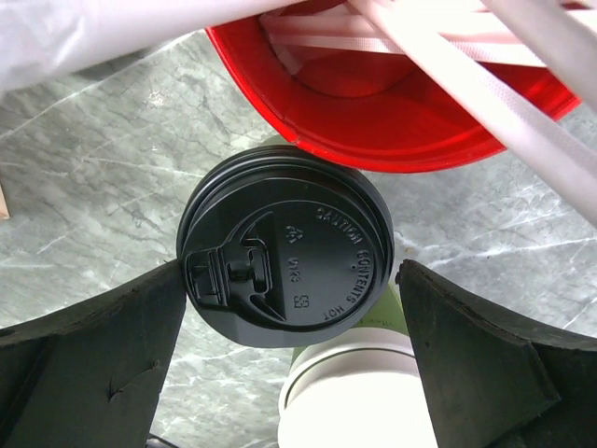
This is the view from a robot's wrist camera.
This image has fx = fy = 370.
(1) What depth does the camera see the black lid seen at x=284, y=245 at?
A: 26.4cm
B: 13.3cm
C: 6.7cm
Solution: B
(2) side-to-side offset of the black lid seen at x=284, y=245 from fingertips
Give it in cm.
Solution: 0.2cm to the left
